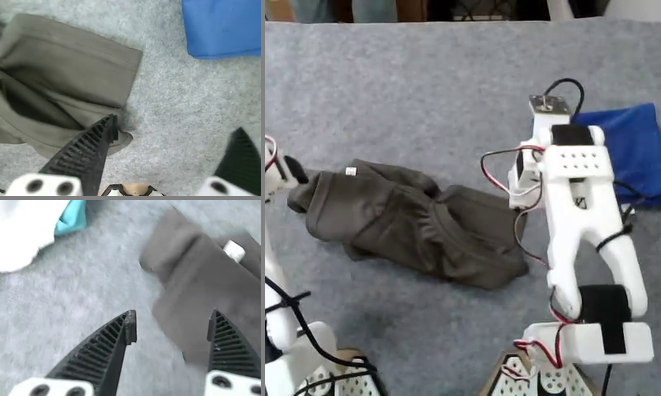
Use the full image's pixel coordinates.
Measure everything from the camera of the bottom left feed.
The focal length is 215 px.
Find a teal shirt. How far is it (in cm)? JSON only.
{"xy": [71, 214], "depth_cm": 18.3}
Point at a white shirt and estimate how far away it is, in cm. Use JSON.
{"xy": [33, 207], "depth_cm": 17.7}
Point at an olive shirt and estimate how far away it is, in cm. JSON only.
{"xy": [223, 283], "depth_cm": 22.8}
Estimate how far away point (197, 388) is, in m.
0.249
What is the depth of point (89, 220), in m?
0.212
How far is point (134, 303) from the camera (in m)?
0.228
